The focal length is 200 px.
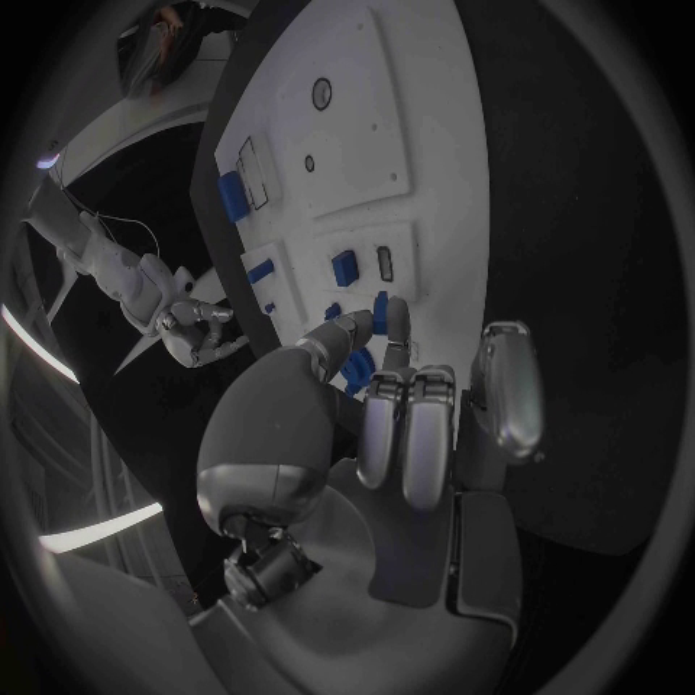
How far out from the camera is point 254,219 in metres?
0.25

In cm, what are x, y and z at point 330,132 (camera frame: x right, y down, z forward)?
(-1.4, -12.9, 11.1)

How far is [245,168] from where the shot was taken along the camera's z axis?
0.18 m

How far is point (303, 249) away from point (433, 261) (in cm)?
14.9

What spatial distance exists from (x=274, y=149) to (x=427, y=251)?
0.18 m

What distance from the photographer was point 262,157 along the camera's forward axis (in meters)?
0.16

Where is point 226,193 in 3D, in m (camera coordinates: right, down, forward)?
(-0.171, -0.175, 0.209)

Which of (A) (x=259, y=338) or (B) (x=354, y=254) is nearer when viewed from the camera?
(B) (x=354, y=254)

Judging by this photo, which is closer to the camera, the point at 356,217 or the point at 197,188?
the point at 356,217

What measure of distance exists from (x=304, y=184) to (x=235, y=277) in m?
0.39

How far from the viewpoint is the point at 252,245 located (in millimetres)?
288

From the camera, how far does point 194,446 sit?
985mm

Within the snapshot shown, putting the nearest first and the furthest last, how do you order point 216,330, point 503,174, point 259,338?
1. point 503,174
2. point 216,330
3. point 259,338

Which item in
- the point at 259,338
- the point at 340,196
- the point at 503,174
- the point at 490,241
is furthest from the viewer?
the point at 259,338

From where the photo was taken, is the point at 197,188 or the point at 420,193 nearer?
the point at 420,193

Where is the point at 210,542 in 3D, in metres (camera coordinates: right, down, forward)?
(-0.832, 0.923, 0.779)

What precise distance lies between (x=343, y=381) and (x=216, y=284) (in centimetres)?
143.1

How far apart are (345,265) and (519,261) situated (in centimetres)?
12.6

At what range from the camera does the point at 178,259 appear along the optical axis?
1.00 meters

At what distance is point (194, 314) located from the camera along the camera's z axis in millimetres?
293

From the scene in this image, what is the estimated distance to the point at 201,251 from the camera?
111.5 cm

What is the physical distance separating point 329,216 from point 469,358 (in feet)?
0.51

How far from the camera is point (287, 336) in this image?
37.2cm
